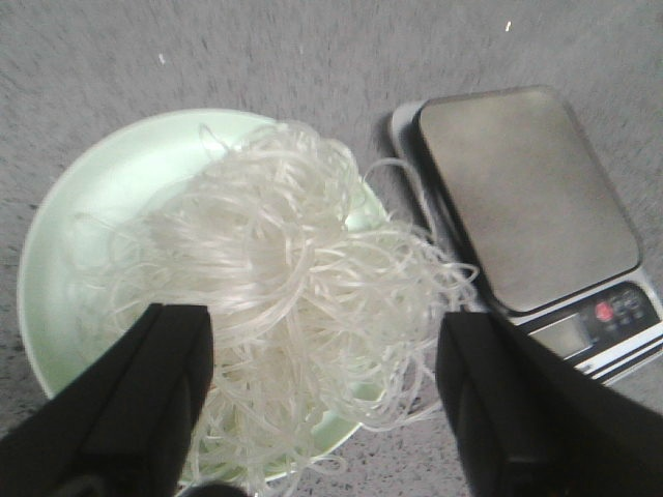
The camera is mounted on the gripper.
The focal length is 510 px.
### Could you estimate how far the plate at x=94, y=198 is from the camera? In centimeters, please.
24.9 cm.

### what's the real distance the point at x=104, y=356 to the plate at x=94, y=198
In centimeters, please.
18.0 cm.

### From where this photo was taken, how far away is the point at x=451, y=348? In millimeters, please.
102 mm.

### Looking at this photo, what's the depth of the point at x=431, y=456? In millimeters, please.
269 mm.

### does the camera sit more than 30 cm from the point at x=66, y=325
No.

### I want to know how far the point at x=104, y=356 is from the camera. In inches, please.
3.6 in.

